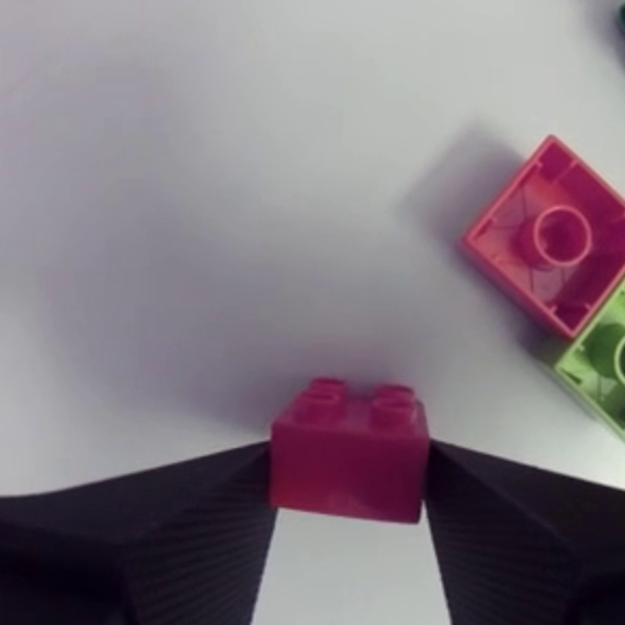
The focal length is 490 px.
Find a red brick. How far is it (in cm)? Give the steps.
Pixel: (350, 449)
Edge pixels: (269, 441), (426, 457)
Size in pixels = √((426 − 269)² + (457 − 441)²) = 158 px
Physical size ≈ 4.0 cm
Distance = focal length × physical size / size in pixels = 490 × 4.0 / 158 = 12.4 cm
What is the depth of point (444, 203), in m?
0.118
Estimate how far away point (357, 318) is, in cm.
12.2
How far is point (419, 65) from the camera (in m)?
0.116
